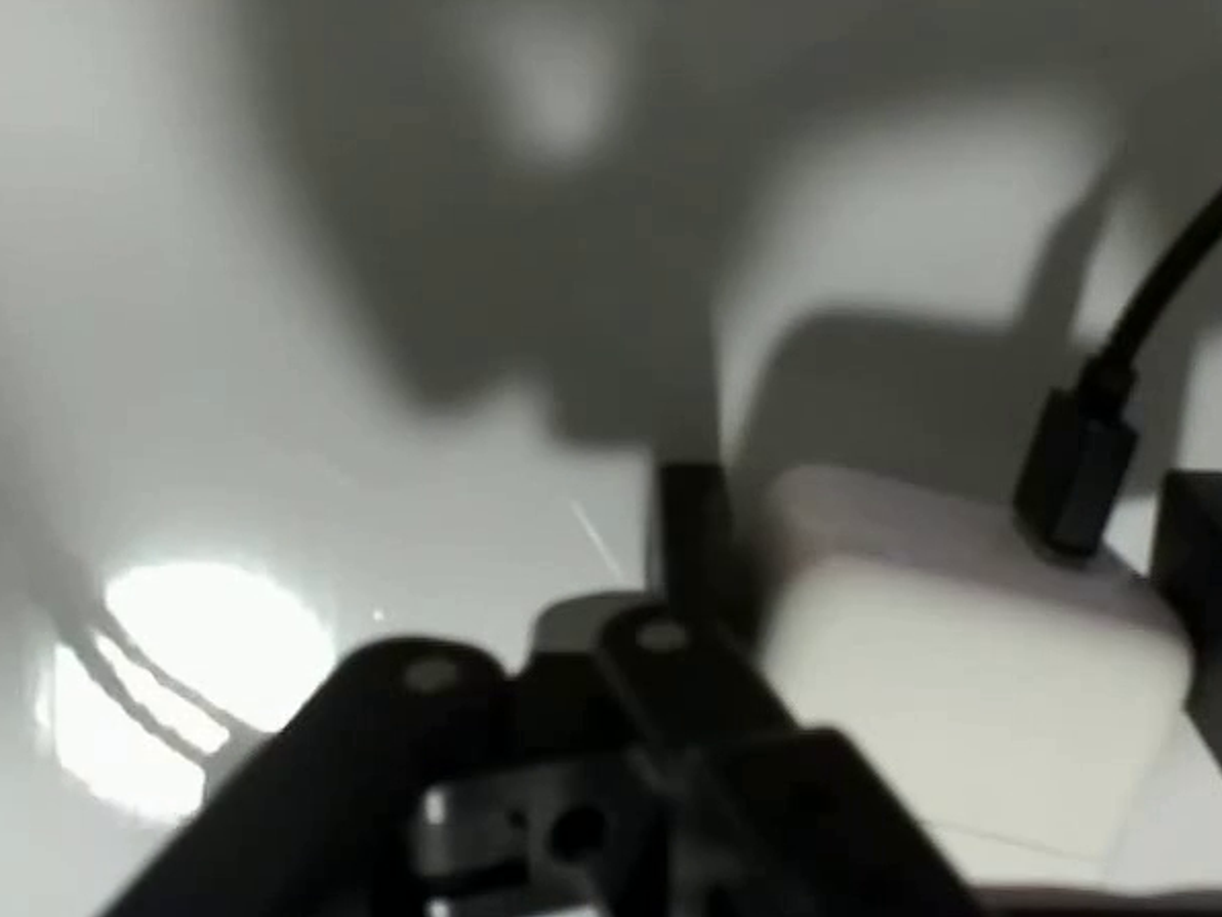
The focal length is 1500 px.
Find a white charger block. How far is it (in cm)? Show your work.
Position in the image: (989, 659)
Edges: (771, 582), (1149, 771)
Apparent span = √((1149 - 771)² + (771 - 582)²) = 423 px
Physical span ≈ 4.5 cm
Distance from the camera = focal length × physical span / apparent span = 1500 × 4.5 / 423 = 16.0 cm
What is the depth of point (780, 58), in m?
0.158
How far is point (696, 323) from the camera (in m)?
0.168
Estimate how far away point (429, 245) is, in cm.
15.9
